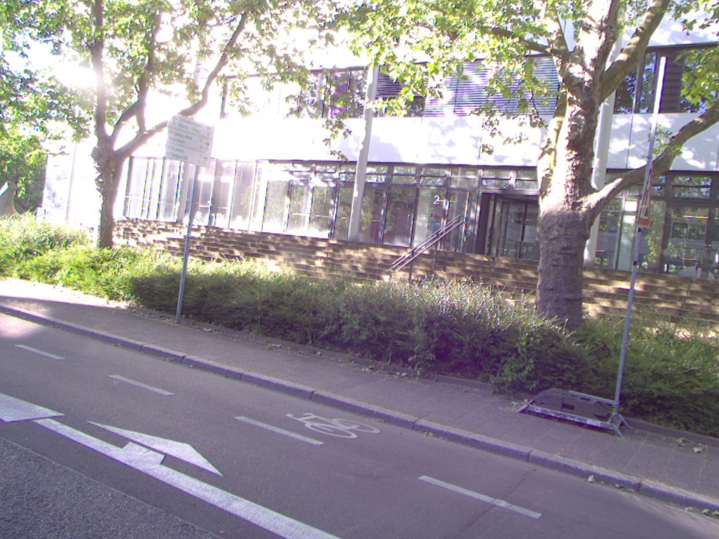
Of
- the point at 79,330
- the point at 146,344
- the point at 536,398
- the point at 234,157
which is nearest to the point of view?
the point at 536,398

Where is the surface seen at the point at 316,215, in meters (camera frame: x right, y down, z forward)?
(-2.08, -2.54, 30.53)

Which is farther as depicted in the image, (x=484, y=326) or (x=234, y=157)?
(x=234, y=157)

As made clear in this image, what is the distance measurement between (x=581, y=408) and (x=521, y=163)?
613 inches

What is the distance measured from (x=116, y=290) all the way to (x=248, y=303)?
341cm

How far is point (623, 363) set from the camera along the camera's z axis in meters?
7.10

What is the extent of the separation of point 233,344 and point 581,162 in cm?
581

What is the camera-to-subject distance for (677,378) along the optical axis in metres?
7.52

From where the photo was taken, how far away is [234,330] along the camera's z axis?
433 inches

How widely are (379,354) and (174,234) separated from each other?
15951mm

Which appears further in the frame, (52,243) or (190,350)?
(52,243)

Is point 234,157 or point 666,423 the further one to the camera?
point 234,157

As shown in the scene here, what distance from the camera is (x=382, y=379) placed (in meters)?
8.67

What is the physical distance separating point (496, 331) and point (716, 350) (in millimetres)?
2960

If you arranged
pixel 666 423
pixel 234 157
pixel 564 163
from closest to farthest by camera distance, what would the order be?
1. pixel 666 423
2. pixel 564 163
3. pixel 234 157

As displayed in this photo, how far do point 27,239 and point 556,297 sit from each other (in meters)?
12.3

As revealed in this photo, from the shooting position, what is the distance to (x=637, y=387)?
749 cm

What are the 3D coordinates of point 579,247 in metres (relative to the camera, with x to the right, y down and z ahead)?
(3.00, -0.29, 8.55)

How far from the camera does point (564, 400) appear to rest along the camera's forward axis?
7.26 m

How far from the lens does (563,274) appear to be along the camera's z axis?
8.55 metres

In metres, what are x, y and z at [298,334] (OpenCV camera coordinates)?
(-0.98, 1.01, 10.22)

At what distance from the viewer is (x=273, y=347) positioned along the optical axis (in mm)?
10166

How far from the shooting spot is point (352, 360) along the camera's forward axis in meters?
9.49
